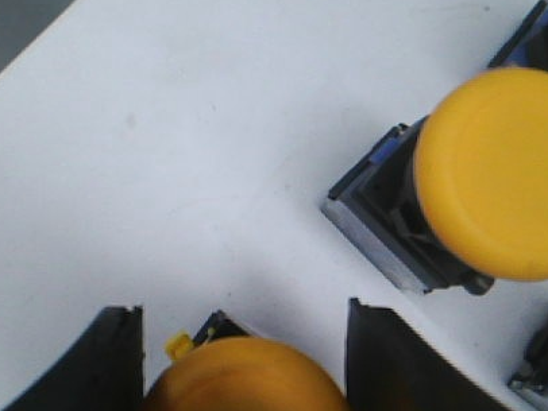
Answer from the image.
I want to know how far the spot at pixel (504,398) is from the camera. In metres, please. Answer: 0.190 metres from the camera.
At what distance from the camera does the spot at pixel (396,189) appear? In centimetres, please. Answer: Approximately 14.8 centimetres.
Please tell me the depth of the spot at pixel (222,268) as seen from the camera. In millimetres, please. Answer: The camera is 183 millimetres from the spot at pixel (222,268).
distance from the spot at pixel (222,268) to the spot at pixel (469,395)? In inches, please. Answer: Approximately 4.0 inches.
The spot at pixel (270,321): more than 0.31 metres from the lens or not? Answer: No.
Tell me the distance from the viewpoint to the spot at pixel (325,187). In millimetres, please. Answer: Estimated at 191 millimetres.
